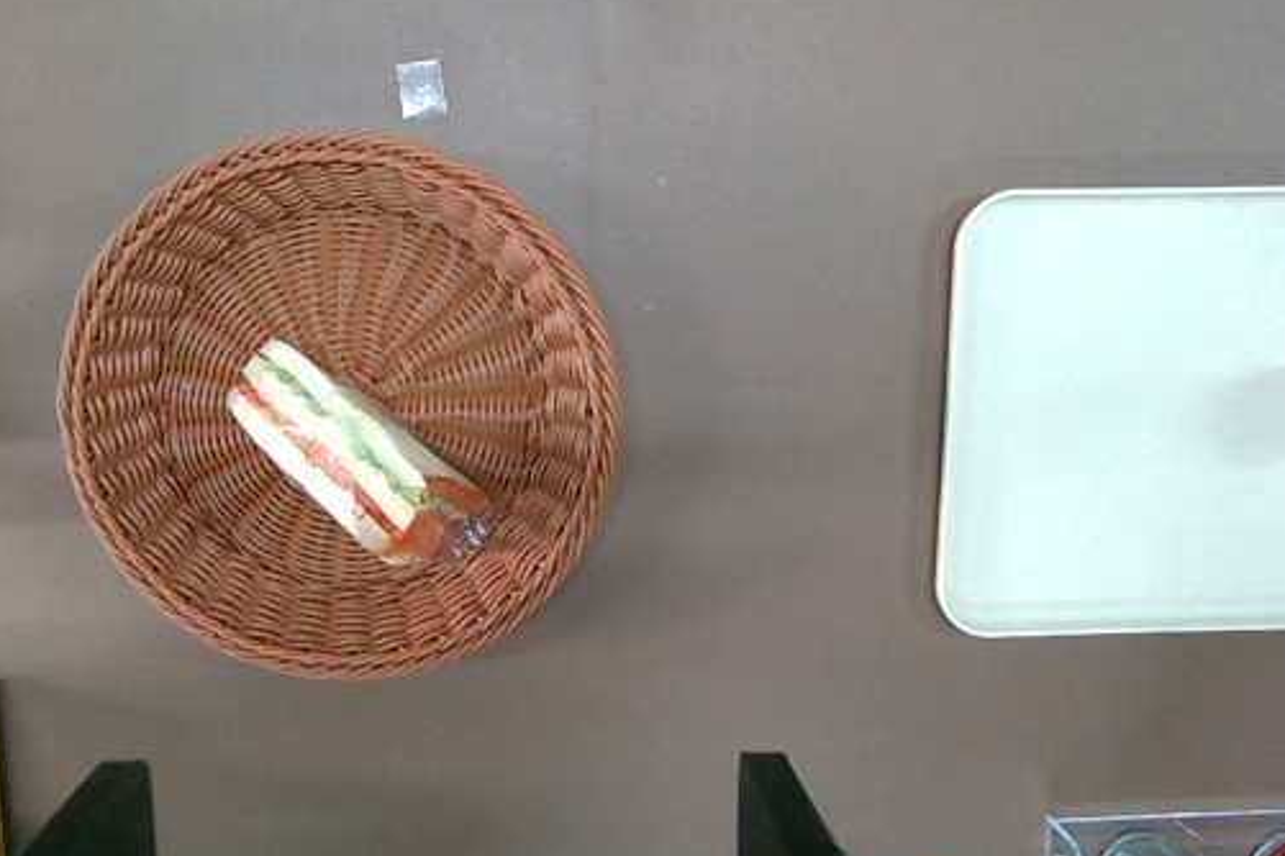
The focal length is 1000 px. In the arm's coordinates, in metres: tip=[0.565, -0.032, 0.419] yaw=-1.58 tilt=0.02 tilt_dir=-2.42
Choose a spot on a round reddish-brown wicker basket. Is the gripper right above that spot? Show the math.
Round reddish-brown wicker basket: at (365, 249)
Spot straight below the gripper: (479, 373)
Offset right in the picture ~ -0.063 m
Offset up in the picture ~ 0.069 m
Picture right, in the arm's axes = (cos(yaw), sin(yaw)) = (cos(-1.58), sin(-1.58)) = (-0.009, -1.000)
Picture up, in the arm's axes = (-sin(yaw), cos(yaw)) = (1.000, -0.009)
Move = offset right * picture right + offset up * picture up = -0.063 * (-0.009, -1.000) + 0.069 * (1.000, -0.009) = (0.070, 0.062) m
New position = tip + move = (0.565, -0.032) + (0.070, 0.062) = (0.635, 0.030) m
Distance to move = sqrt(0.070**2 + 0.062**2) = 0.094 m
Lined up (within 0.02 m)? 0.094 >= 0.02, so no
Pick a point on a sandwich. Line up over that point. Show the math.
Sandwich: at (378, 480)
Spot straight below the gripper: (479, 373)
Offset right in the picture ~ -0.047 m
Offset up in the picture ~ -0.036 m
Picture right, in the arm's axes = (cos(yaw), sin(yaw)) = (cos(-1.58), sin(-1.58)) = (-0.009, -1.000)
Picture up, in the arm's axes = (-sin(yaw), cos(yaw)) = (1.000, -0.009)
Move = offset right * picture right + offset up * picture up = -0.047 * (-0.009, -1.000) + (-0.036) * (1.000, -0.009) = (-0.036, 0.047) m
New position = tip + move = (0.565, -0.032) + (-0.036, 0.047) = (0.529, 0.015) m
Distance to move = sqrt((-0.036)**2 + 0.047**2) = 0.059 m
Lined up before the move (within 0.02 m)? 0.059 >= 0.02, so no
